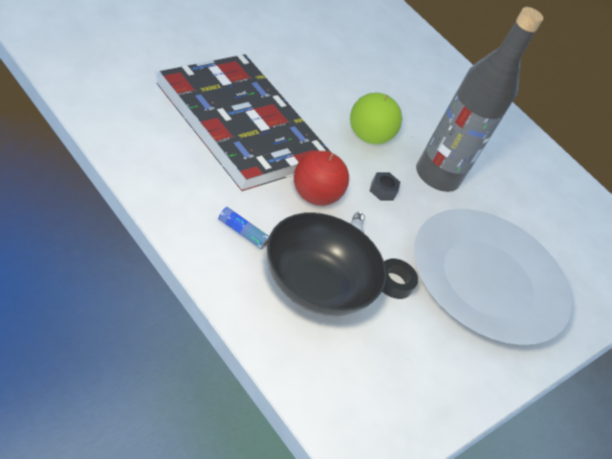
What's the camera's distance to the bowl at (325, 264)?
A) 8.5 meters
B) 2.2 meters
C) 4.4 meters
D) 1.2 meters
D)

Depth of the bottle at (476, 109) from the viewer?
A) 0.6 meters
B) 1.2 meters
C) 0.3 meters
B)

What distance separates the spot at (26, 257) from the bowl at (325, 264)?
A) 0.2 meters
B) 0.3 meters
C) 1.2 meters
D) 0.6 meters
C)

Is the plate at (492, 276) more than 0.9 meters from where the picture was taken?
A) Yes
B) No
A)

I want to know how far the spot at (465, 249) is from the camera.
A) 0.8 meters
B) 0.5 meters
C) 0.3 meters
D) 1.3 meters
D)

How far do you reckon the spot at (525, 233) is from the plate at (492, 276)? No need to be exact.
0.1 meters

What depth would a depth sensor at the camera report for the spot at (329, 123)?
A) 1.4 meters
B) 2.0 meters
A)

